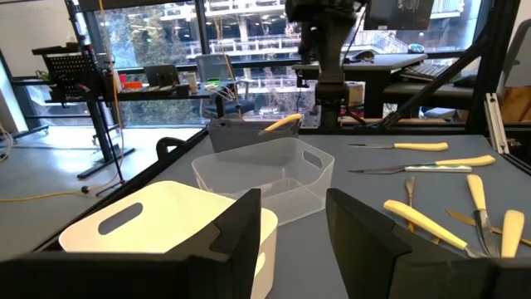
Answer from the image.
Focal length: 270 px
My camera shows the gold handle @ (393, 206); should I move up or down in this frame to point straight at it? Down
With respect to the gripper, is the gold handle @ (393, 206) located on the left or on the right? Right
Tell me the gap between the fingertips and the matt white plastic tub @ (280, 166). [cm] About 40.7 cm
